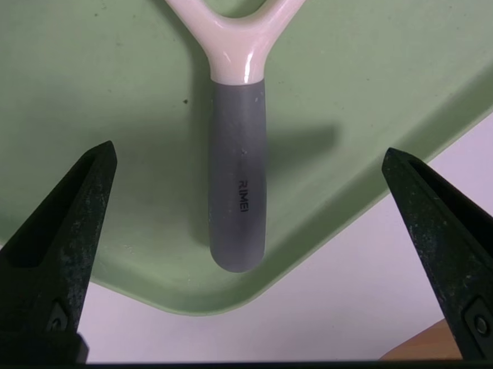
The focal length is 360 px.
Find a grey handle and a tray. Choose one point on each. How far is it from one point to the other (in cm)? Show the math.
Grey handle: pixel (238, 126), depth ~ 11.3 cm
Tray: pixel (35, 63), depth ~ 11.4 cm
Offset across the image ~ 6.8 cm
Depth offset = 11.4 - 11.3 = 0.1 cm
Straight-line distance = sqrt(offset across the image**2 + depth offset**2) = sqrt(6.8**2 + 0.1**2) = 6.8 cm
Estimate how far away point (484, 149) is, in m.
0.152
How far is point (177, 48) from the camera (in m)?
0.116
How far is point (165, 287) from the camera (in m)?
0.176
